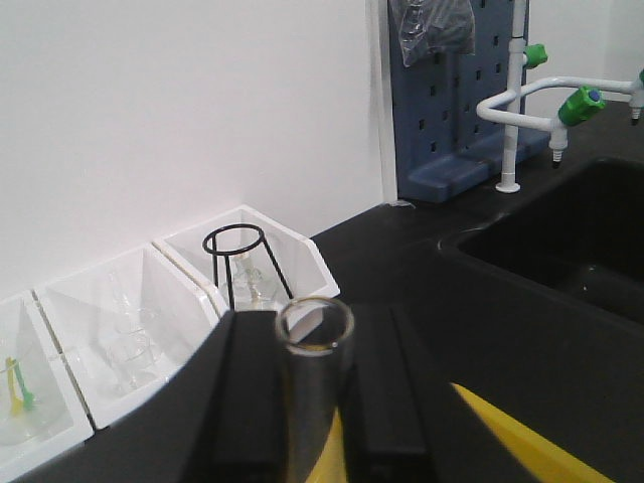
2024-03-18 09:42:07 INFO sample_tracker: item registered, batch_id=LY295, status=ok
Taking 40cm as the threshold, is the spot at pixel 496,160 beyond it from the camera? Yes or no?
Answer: Yes.
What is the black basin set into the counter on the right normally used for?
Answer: It is normally used for washing things and draining away water.
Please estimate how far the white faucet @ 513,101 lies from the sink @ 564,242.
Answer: 34.9cm.
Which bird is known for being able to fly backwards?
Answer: The hummingbird
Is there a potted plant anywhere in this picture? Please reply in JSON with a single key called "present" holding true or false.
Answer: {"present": false}
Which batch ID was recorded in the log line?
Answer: LY295
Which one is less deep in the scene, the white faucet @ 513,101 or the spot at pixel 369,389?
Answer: The spot at pixel 369,389.
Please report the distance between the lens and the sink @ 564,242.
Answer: 105.0cm.
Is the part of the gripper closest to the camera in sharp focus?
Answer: No, the gripper part closest to the camera looks blurry.
